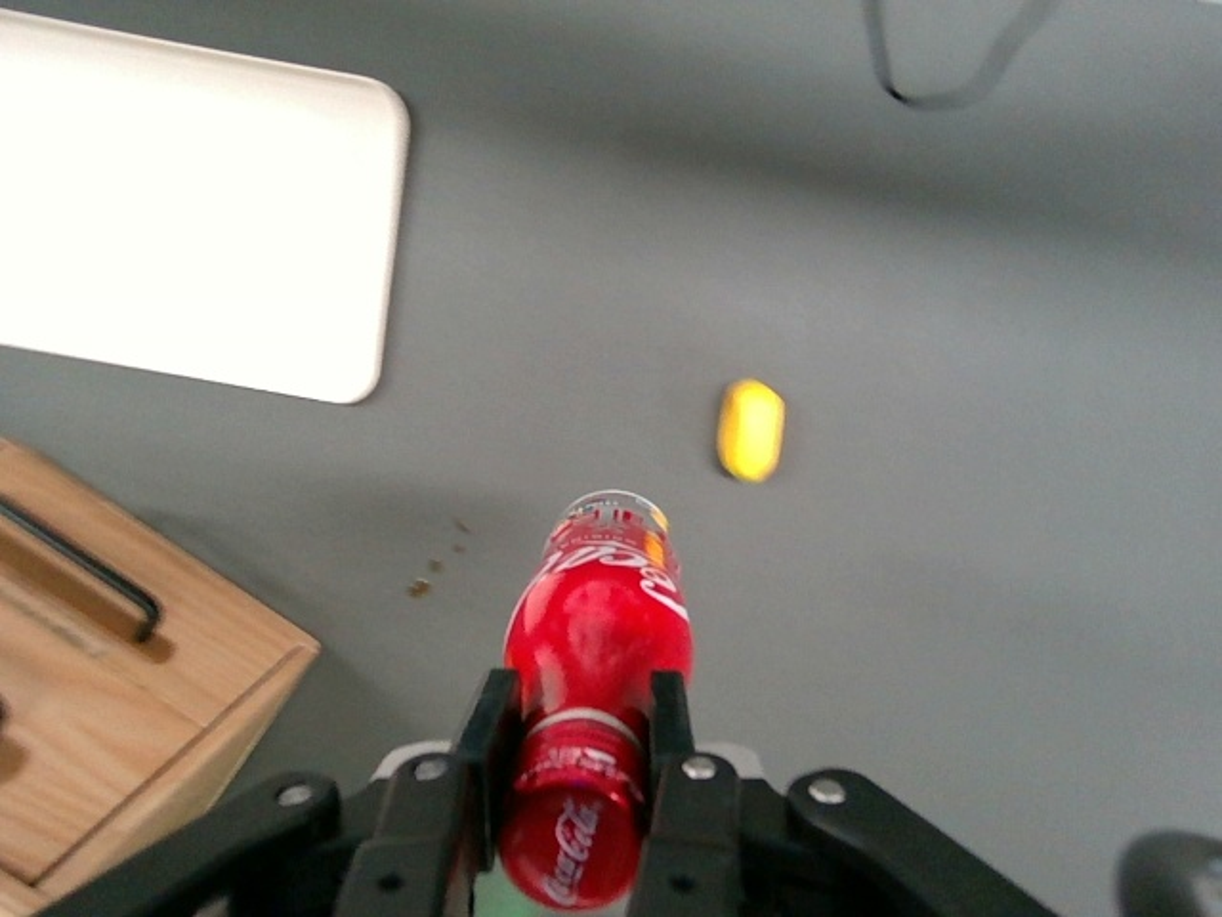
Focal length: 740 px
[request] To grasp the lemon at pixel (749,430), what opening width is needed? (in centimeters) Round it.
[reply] about 6 cm
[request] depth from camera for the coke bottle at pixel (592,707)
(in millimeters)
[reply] about 144 mm
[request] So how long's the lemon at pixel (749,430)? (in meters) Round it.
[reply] about 0.08 m
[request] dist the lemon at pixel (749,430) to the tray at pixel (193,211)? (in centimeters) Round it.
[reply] about 50 cm
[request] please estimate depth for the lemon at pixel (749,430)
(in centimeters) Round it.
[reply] about 60 cm
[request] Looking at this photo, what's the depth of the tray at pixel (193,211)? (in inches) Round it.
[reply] about 24 in
